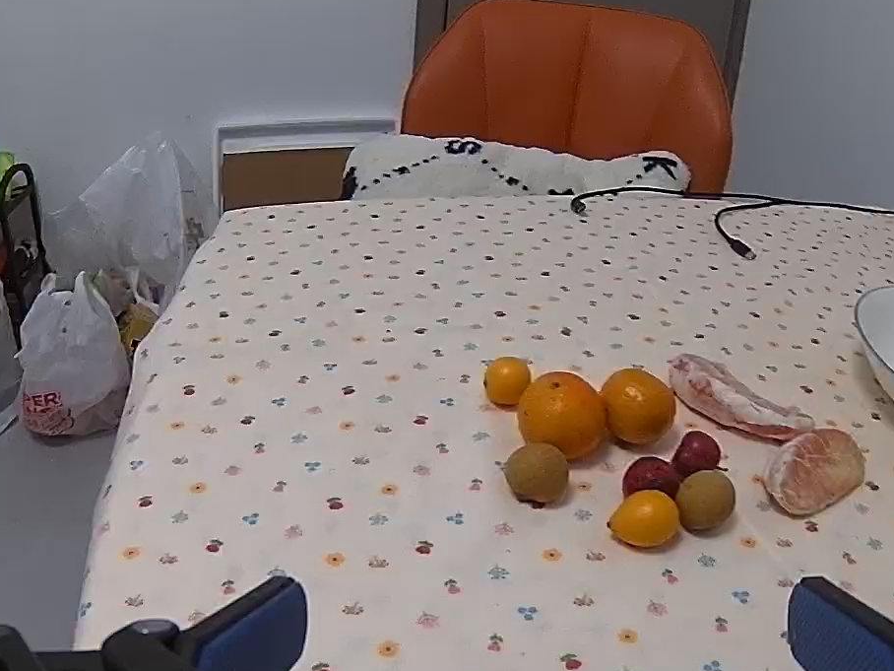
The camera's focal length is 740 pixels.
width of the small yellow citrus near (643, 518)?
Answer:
3.0 cm, roughly.
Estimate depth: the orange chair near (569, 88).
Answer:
102.2 cm from the camera.
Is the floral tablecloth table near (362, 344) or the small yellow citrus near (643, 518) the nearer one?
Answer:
The small yellow citrus.
